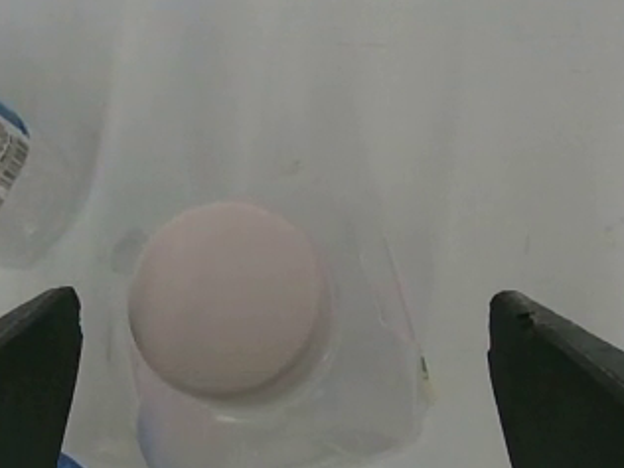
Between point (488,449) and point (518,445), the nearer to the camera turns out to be point (518,445).
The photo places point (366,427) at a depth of 193 mm.
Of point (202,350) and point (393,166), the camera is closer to point (202,350).
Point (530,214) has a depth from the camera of 376 mm.
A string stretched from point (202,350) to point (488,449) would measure 245 mm.
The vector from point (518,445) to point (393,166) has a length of 263 mm.
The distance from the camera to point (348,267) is 377 mm.
